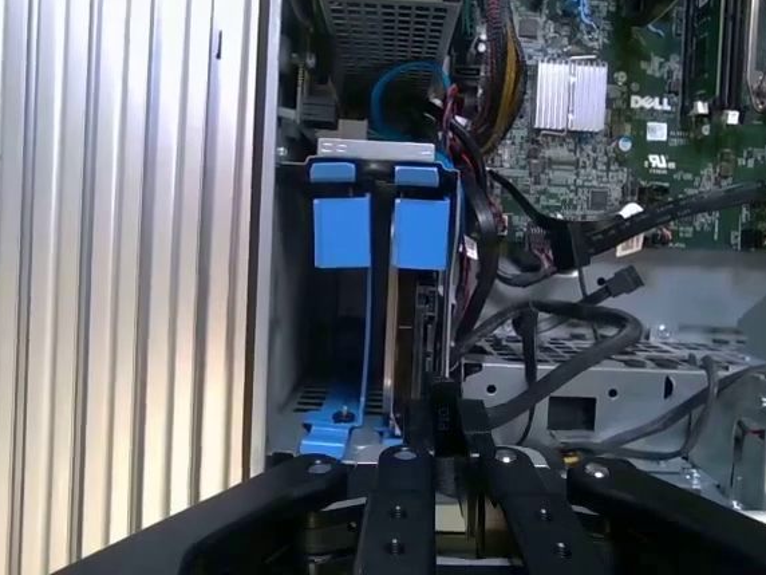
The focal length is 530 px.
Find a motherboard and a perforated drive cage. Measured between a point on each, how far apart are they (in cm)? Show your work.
Motherboard: pixel (684, 129), depth ~ 33.5 cm
Perforated drive cage: pixel (380, 32), depth ~ 22.0 cm
Difference in the image plane ~ 19.0 cm
Depth difference = 33.5 - 22.0 = 11.5 cm
Distance = sqrt(difference in the image plane**2 + depth difference**2) = sqrt(19.0**2 + 11.5**2) = 22.2 cm
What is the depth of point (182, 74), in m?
0.350
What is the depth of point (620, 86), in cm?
33.3
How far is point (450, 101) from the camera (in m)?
0.243
